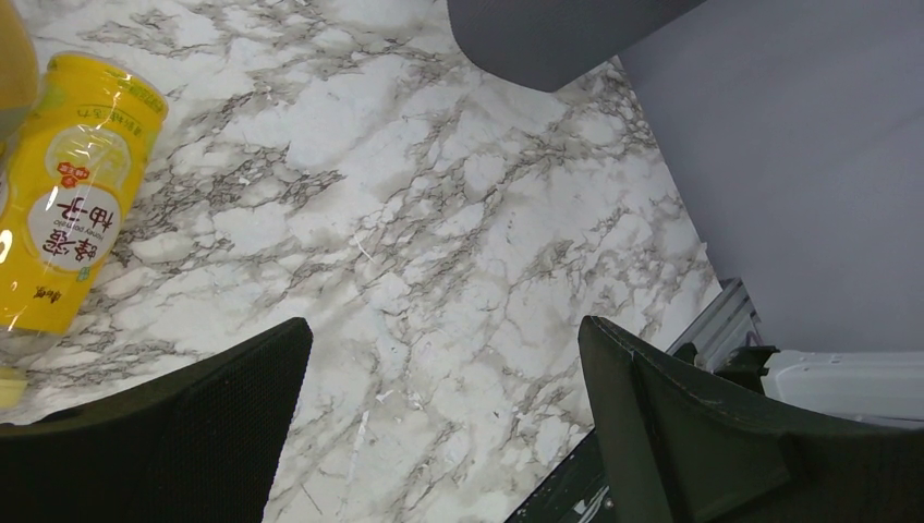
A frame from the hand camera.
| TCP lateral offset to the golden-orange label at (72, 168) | left by 23 centimetres |
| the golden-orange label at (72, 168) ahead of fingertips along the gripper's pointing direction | 15 centimetres |
